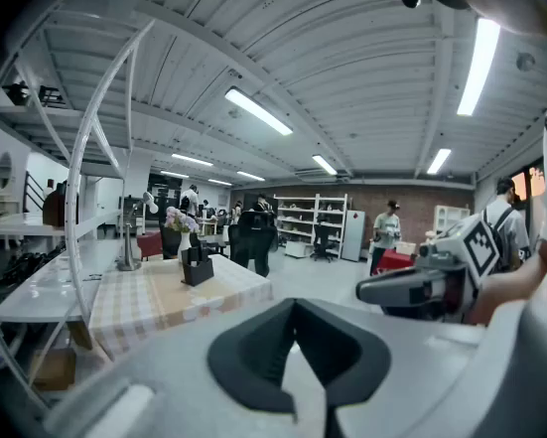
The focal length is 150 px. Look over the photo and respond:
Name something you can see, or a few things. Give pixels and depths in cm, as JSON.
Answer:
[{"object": "holder box", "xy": [197, 267], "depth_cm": 67.2}]

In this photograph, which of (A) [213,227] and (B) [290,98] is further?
(A) [213,227]

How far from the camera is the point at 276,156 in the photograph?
4.308m

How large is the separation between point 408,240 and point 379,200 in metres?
1.528

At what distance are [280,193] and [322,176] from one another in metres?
1.858

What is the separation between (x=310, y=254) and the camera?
4388mm

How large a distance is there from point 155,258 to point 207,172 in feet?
12.354

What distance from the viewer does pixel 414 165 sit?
2897 millimetres

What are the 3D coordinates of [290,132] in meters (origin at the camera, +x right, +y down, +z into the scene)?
(0.262, -1.459, 2.325)

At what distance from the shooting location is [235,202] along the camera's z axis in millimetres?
5834

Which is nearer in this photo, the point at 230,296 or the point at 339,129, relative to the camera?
the point at 230,296

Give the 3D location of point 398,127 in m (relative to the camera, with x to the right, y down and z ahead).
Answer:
(2.152, -1.656, 1.892)

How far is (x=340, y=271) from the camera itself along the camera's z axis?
10.334 ft

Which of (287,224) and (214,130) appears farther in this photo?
(287,224)

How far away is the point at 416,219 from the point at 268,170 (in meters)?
5.196

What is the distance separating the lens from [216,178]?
554.8cm

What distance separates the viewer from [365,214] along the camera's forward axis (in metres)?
4.224

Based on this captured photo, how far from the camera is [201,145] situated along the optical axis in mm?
3865
